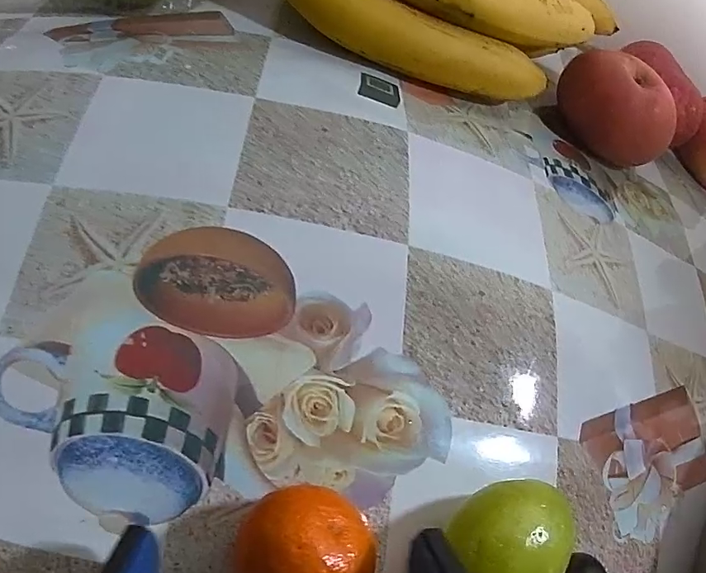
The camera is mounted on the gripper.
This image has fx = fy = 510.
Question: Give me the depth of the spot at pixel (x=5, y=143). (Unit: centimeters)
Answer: 16.3 cm

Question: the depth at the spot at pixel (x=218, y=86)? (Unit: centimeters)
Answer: 20.6 cm

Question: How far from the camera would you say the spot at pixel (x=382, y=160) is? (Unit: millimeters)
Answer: 210 mm

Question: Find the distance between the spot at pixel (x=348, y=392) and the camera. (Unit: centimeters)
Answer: 15.9 cm

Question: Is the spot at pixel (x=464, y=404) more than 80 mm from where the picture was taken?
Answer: yes

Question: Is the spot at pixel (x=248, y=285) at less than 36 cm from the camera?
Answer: yes

